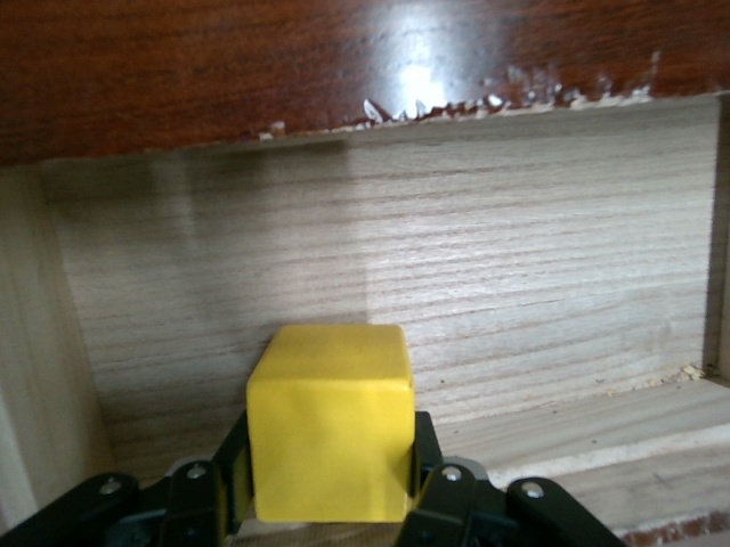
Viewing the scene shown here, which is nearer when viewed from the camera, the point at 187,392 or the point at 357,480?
the point at 357,480

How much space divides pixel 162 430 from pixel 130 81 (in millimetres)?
155

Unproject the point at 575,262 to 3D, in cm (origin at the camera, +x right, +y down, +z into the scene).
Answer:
(10.0, -0.6, 21.2)

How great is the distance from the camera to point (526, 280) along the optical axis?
0.210 meters

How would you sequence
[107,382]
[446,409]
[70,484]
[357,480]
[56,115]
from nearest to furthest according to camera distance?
[56,115] < [357,480] < [70,484] < [107,382] < [446,409]

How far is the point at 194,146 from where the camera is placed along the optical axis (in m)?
0.098

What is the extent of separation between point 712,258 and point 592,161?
0.086m

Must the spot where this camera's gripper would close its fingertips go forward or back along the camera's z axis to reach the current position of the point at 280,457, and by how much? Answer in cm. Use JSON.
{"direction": "back", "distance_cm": 3.1}

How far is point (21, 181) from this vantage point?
0.155 meters

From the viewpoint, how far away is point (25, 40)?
0.295 ft

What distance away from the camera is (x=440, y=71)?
102 mm

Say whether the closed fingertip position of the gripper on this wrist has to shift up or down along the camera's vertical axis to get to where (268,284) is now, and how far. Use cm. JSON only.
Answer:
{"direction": "up", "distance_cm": 5.6}

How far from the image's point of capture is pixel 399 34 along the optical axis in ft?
0.327

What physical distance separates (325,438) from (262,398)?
22 millimetres

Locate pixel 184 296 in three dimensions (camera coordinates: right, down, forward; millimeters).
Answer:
(-78, 9, 187)

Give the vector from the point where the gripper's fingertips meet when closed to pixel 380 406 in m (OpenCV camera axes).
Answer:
(0.014, -0.021, -0.033)

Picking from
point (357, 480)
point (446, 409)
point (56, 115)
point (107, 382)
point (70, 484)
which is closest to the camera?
point (56, 115)

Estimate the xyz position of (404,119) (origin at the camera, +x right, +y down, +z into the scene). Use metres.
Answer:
(0.008, -0.036, 0.103)

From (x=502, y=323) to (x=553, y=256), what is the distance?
0.131 feet

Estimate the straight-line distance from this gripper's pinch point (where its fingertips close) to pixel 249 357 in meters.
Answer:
0.058

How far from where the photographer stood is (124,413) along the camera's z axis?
7.53 inches

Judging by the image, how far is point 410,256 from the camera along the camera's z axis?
0.199 metres

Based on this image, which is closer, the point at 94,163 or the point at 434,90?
the point at 434,90

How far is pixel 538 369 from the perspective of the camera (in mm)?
219

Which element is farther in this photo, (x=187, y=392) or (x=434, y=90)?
(x=187, y=392)

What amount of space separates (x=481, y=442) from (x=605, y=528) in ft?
0.363

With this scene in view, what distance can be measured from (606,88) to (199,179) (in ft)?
0.483
